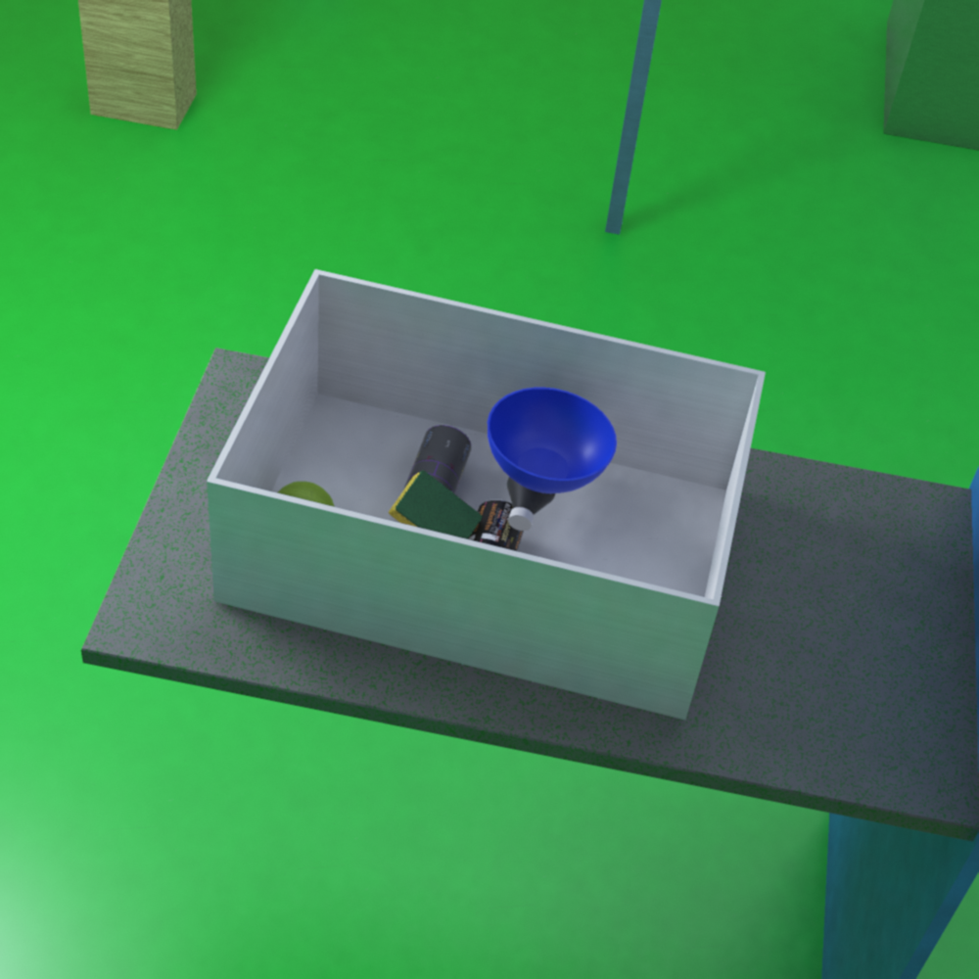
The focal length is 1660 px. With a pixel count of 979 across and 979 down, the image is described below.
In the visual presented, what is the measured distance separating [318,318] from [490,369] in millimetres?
242

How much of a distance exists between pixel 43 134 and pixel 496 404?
7.933ft

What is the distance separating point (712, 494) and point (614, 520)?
14.9cm

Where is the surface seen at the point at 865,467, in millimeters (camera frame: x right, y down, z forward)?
(802, -47, 3536)

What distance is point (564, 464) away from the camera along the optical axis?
6.927 feet

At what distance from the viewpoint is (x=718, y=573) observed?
6.207 feet

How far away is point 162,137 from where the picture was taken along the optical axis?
4119mm

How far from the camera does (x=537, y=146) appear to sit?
4225 mm

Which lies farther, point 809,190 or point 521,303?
point 809,190

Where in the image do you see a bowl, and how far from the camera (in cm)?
[550, 439], 213.3 cm

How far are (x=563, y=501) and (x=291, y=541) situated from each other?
43.7 centimetres

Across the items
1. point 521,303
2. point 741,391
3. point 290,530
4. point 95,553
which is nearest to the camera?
point 290,530

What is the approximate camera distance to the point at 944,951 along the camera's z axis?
277.3 cm

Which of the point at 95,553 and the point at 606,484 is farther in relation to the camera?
the point at 95,553

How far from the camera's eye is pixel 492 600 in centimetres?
193.4

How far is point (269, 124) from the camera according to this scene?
13.755 feet

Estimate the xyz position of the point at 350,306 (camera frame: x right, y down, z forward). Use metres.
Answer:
(-0.184, -0.242, 2.199)

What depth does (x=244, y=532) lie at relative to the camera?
6.421ft
